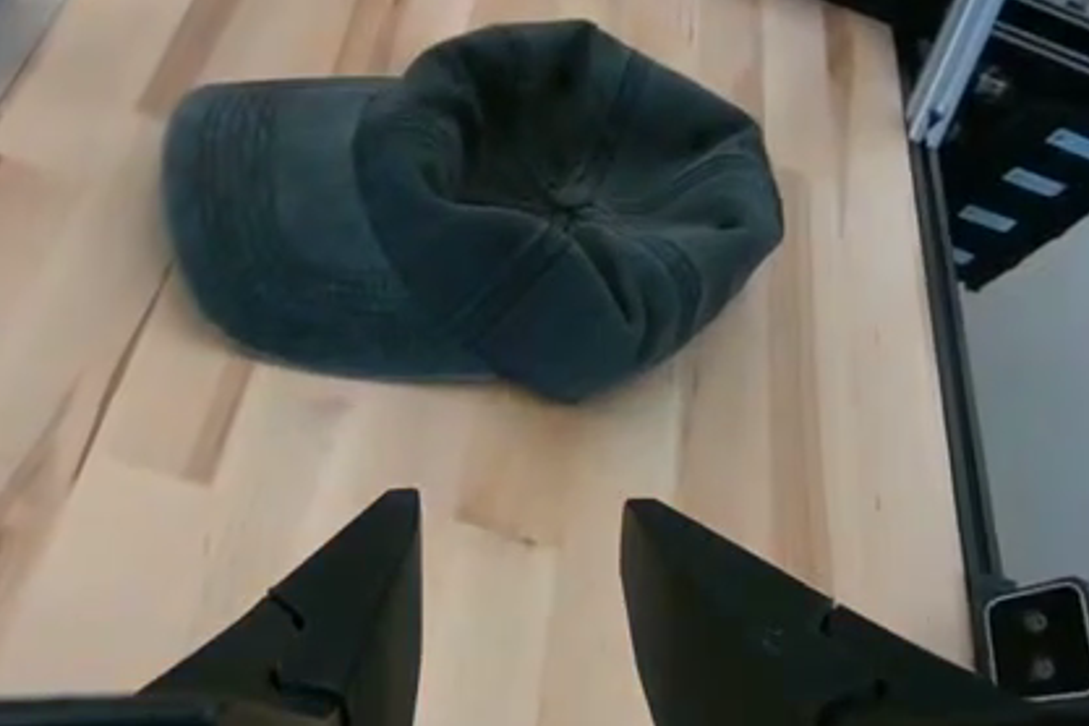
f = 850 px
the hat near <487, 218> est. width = 14.6 centimeters
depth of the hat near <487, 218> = 33.3 centimeters
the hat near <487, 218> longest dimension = 27.1 centimeters
